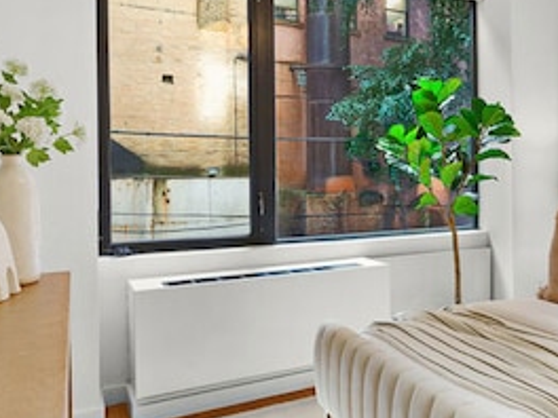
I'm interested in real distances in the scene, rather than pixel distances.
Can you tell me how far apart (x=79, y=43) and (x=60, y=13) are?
0.15 meters

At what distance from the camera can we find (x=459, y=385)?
1.72 meters

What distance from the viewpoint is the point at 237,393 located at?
3277 millimetres

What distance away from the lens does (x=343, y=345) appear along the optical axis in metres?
2.27

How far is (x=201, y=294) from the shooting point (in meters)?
3.16

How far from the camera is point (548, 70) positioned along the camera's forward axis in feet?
12.7

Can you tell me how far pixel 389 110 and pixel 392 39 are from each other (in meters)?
0.53

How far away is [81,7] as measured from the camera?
2965 millimetres

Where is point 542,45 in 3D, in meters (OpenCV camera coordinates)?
(1.91, -1.20, 3.85)

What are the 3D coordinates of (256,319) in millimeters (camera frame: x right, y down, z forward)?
(-77, 581, 3274)

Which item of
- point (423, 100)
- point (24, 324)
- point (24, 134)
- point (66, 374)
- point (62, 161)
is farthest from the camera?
point (423, 100)

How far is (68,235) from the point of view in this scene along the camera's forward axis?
3015mm

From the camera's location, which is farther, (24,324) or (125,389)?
(125,389)

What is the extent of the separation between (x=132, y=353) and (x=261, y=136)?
1391mm

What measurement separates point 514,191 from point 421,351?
2.22 meters

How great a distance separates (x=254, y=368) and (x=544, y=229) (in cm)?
219

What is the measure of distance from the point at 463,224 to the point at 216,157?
6.32 feet

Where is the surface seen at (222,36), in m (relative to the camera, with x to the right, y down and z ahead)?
(-0.30, -1.05, 3.63)

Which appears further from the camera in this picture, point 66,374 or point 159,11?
point 159,11

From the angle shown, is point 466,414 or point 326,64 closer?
point 466,414

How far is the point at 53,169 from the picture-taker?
2.98 meters

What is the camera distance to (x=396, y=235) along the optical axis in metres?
4.09

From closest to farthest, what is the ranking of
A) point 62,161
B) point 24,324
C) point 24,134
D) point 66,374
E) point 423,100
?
point 66,374 → point 24,324 → point 24,134 → point 62,161 → point 423,100
